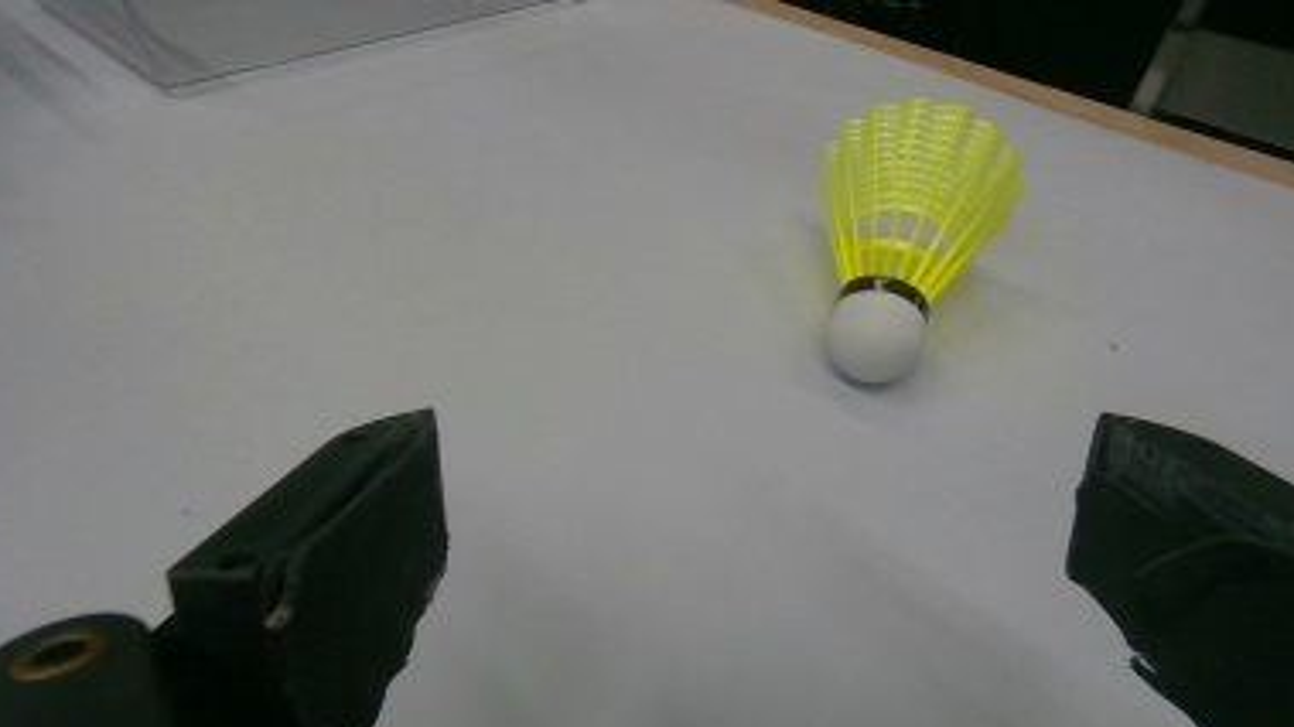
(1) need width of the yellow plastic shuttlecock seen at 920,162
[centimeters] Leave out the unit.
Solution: 5.2
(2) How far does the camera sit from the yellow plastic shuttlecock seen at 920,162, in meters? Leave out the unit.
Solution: 0.217
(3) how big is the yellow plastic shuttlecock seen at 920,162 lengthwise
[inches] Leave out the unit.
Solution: 2.9
